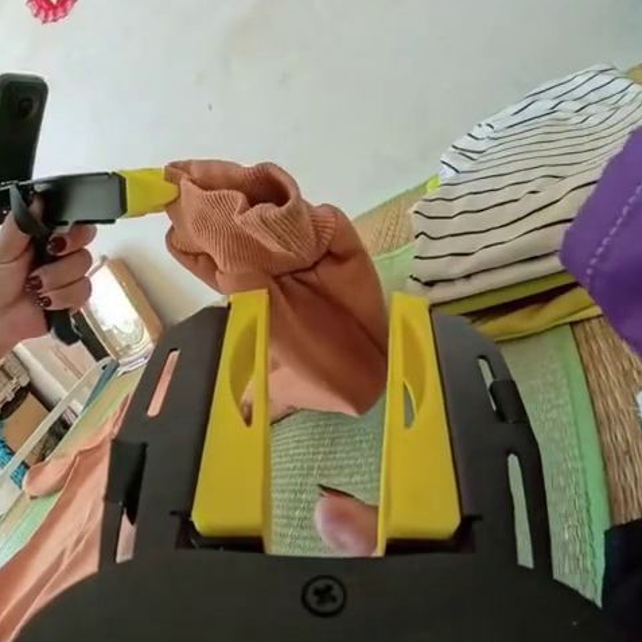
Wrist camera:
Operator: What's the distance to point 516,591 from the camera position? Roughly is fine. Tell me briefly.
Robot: 2 inches from the camera.
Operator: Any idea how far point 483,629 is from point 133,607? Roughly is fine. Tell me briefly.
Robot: They're about 2 inches apart.
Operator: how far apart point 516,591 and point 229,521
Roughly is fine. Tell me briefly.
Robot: Close to 2 inches.
